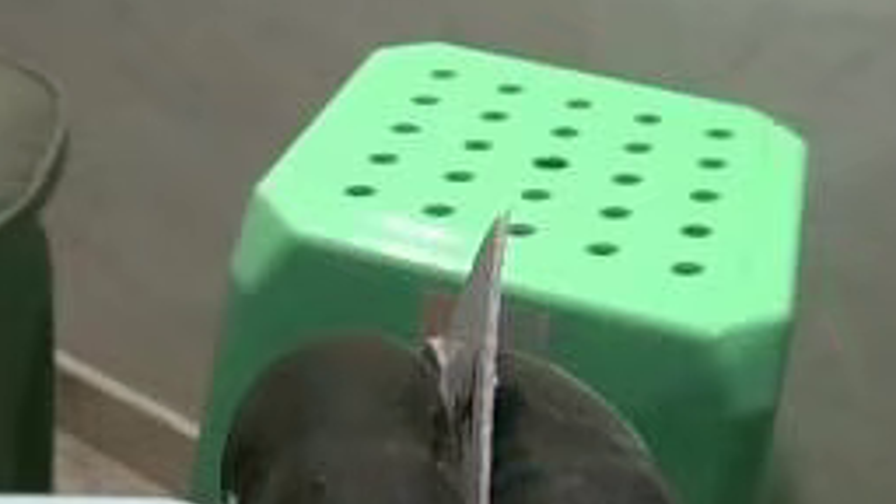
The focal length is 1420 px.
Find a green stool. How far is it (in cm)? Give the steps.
Position in the image: (649, 197)
Edges: (237, 255), (785, 355)
Span in the image = √((785 - 237)² + (355 - 255)²) = 557 px
Real span ≈ 25.1 cm
Depth = focal length · real span / span in the image = 1420 · 25.1 / 557 = 64.0 cm
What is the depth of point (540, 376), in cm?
8.8
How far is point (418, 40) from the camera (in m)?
0.971
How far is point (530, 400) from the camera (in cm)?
8.4
